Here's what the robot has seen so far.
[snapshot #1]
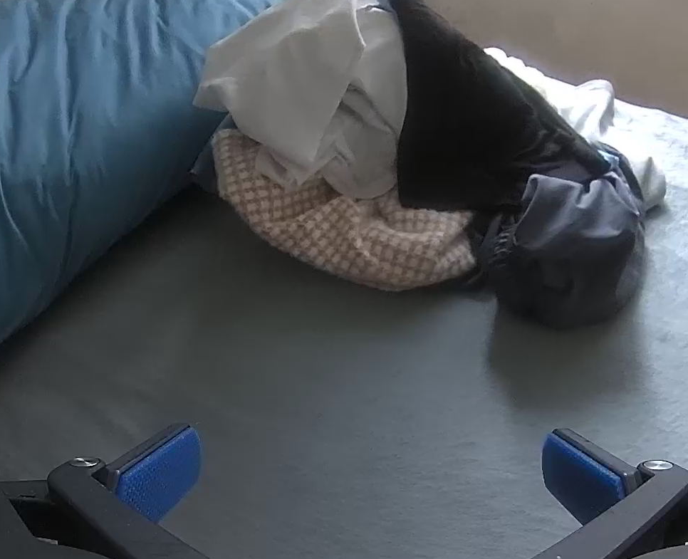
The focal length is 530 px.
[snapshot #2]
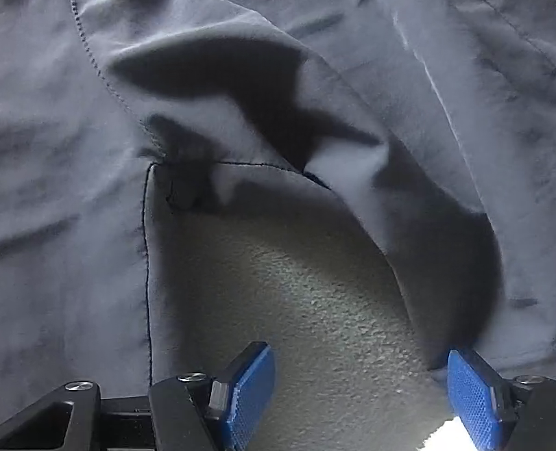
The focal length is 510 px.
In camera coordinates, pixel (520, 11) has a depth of 24.1cm.
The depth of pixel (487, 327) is 20.2cm.
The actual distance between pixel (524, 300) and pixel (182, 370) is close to 14.1cm.
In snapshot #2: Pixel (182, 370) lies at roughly 19.3cm from the camera.
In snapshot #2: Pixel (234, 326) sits 20.7cm from the camera.
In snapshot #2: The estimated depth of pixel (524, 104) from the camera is 21.5cm.
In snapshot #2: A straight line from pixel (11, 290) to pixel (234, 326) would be 10.1cm long.
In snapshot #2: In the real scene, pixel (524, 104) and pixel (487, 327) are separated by 10.4cm, point to point.
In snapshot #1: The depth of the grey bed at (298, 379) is 43.4cm.
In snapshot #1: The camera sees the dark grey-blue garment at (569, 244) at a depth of 41.7cm.
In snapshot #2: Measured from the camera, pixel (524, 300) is 19.5cm away.
